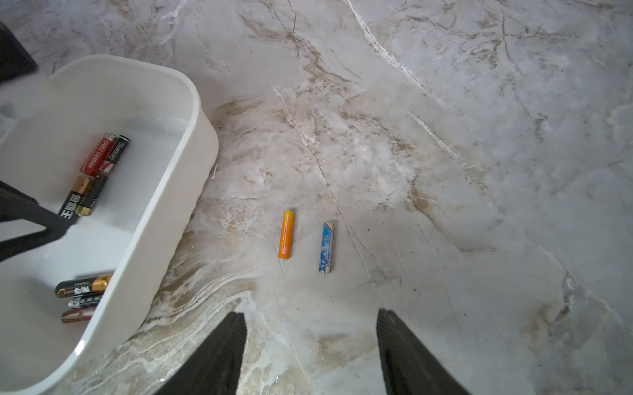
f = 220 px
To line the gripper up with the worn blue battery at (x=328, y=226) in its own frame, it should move 14 millimetres right and 29 millimetres down.
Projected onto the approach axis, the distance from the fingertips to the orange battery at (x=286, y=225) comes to 114 millimetres.
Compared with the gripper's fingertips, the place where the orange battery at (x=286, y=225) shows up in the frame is higher.
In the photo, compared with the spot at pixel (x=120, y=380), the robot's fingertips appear higher.
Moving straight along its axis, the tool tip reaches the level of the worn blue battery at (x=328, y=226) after 111 millimetres.
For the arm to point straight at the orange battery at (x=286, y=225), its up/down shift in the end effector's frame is 30 millimetres down.
